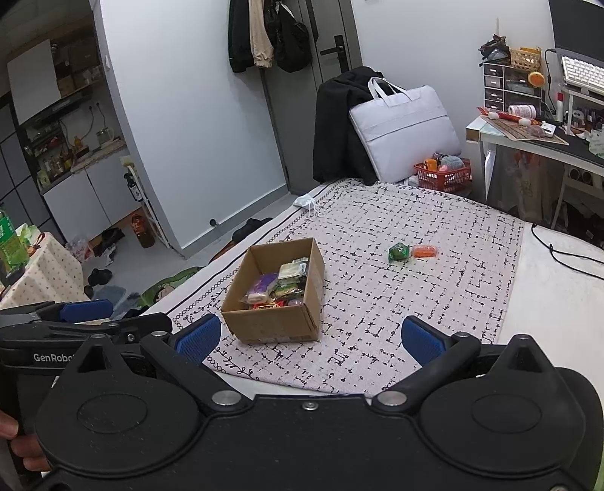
is the camera less than 0.9 meters away from the spot at pixel column 175, row 189
a: No
b: Yes
a
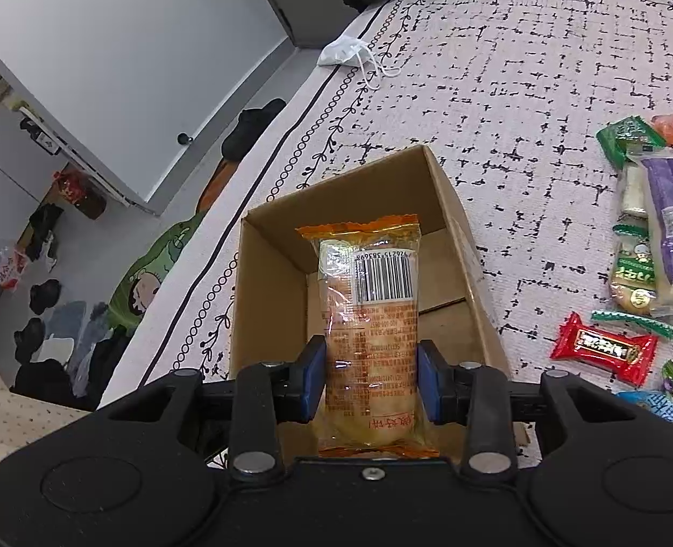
is the camera less than 0.1 meters away from the spot at pixel column 340, row 247
a: No
b: Yes
a
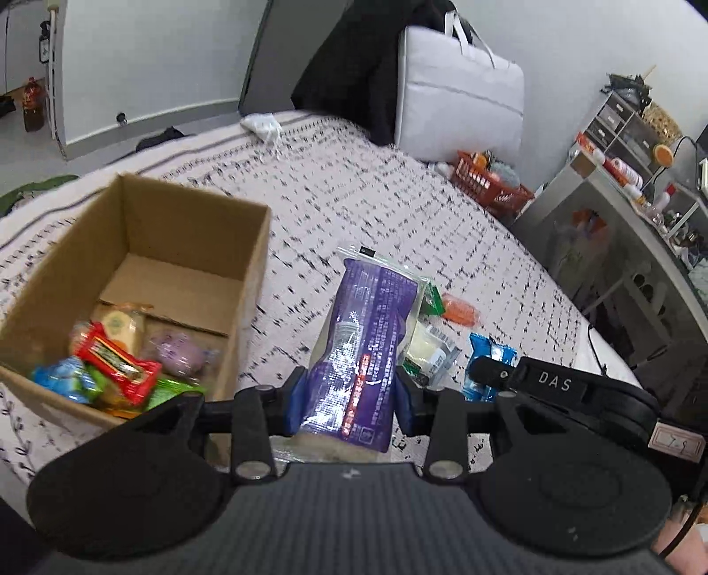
is the camera less than 0.74 meters away from the spot at pixel column 414, row 116
a: No
b: Yes
b
